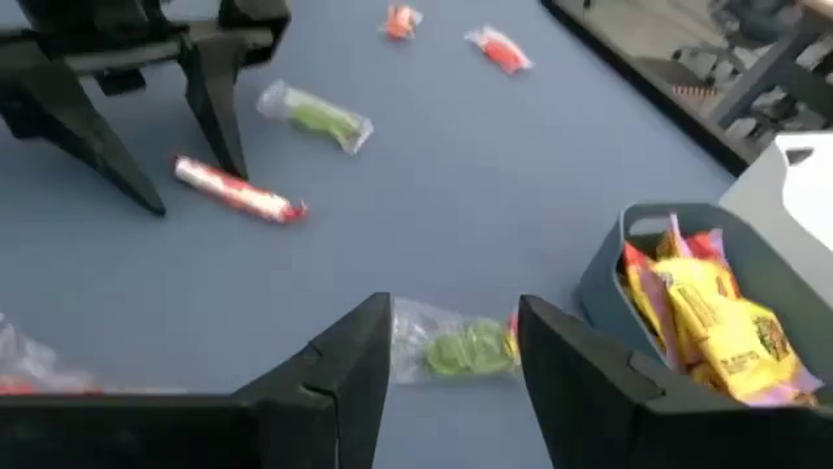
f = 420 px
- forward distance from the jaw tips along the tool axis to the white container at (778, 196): 6.9 inches
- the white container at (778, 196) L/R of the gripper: Right
